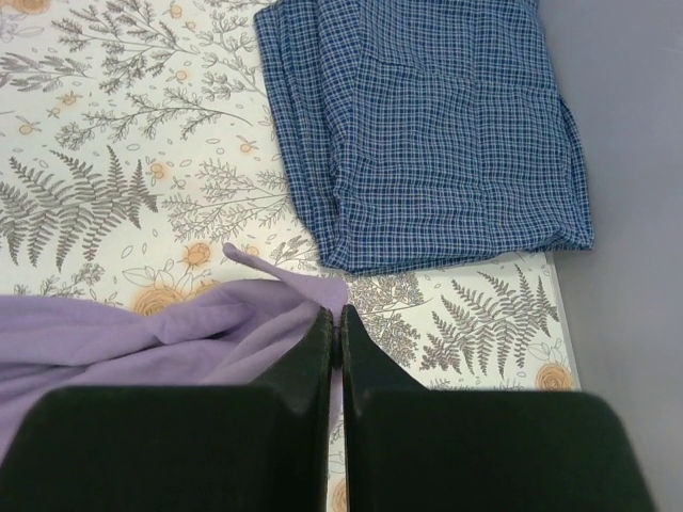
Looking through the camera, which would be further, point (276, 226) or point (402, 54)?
point (402, 54)

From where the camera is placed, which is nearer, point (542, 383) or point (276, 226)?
point (276, 226)

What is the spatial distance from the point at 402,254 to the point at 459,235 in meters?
0.056

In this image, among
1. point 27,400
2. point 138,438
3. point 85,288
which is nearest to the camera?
point 138,438

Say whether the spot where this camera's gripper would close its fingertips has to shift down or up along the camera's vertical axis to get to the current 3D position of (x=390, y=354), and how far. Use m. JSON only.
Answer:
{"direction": "down", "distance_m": 0.064}

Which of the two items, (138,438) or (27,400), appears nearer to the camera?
(138,438)

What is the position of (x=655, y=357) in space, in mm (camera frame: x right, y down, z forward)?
(278, 86, 367)

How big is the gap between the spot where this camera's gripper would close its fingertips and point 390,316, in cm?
23.4

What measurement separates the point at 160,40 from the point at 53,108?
111mm

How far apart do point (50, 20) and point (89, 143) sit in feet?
0.394

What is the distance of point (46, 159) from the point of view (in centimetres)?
33.9

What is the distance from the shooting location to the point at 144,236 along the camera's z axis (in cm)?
34.4

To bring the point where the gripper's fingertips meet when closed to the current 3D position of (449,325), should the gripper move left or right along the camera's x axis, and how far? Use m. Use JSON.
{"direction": "right", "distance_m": 0.101}

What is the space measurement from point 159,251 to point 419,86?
0.920 feet

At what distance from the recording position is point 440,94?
0.400 m

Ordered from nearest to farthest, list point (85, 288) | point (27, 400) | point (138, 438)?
point (138, 438)
point (27, 400)
point (85, 288)

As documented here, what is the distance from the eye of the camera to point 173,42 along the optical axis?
38.5 centimetres

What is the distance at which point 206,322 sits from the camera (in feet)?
0.966

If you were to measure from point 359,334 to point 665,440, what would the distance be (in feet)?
1.316

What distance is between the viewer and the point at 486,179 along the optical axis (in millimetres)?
403

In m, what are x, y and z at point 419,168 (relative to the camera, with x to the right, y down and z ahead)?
(0.070, -0.084, 0.378)

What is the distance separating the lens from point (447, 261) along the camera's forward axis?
385mm

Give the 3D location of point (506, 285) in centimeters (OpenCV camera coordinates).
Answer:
(16.1, 2.4, 40.9)

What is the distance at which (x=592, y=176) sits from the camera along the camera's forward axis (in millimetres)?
415

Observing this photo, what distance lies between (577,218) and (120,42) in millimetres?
455

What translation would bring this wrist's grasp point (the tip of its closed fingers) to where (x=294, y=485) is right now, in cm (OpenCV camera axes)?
(-0.5, 0.9, -9.6)

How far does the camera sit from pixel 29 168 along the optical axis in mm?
335
